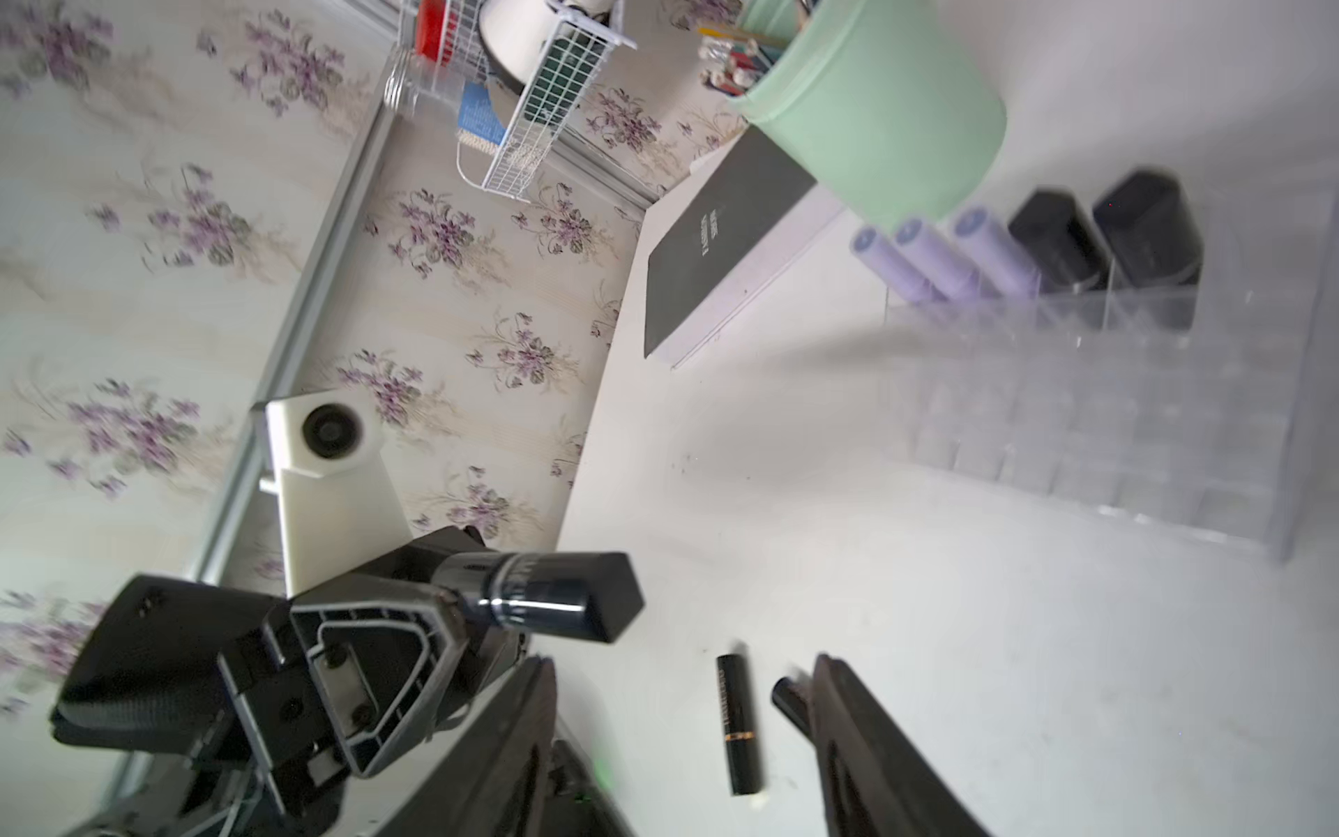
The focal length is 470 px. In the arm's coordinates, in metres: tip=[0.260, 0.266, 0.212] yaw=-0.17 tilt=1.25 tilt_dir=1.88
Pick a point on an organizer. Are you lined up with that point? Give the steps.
Organizer: pixel (1197, 437)
Spot straight below the gripper: (1072, 704)
Offset right in the image ≈ 0.075 m
Offset up in the image ≈ 0.088 m
Image right, in the arm's axes = (cos(yaw), sin(yaw)) = (cos(-0.17), sin(-0.17)) = (0.986, -0.169)
Image up, in the arm's axes = (-sin(yaw), cos(yaw)) = (0.169, 0.986)
Move = offset right * image right + offset up * image up = 0.075 * (0.986, -0.169) + 0.088 * (0.169, 0.986) = (0.089, 0.074) m
Goal = tip + move = (0.260, 0.266) + (0.089, 0.074) = (0.349, 0.340) m
Distance to move = sqrt(0.089^2 + 0.074^2) = 0.116 m
Lined up (within 0.02 m)? 0.116 >= 0.02, so no
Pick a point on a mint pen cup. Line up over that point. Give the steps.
Mint pen cup: pixel (876, 102)
Spot straight below the gripper: (1072, 704)
Offset right in the image ≈ 0.036 m (as if seen from straight overhead; perspective puts the point's pixel left of the landing spot)
Offset up in the image ≈ 0.272 m
Image right, in the arm's axes = (cos(yaw), sin(yaw)) = (cos(-0.17), sin(-0.17)) = (0.986, -0.169)
Image up, in the arm's axes = (-sin(yaw), cos(yaw)) = (0.169, 0.986)
Move = offset right * image right + offset up * image up = 0.036 * (0.986, -0.169) + 0.272 * (0.169, 0.986) = (0.081, 0.262) m
Goal = tip + move = (0.260, 0.266) + (0.081, 0.262) = (0.341, 0.528) m
Distance to move = sqrt(0.081^2 + 0.262^2) = 0.274 m
Lined up already (within 0.02 m)? 0.274 >= 0.02, so no
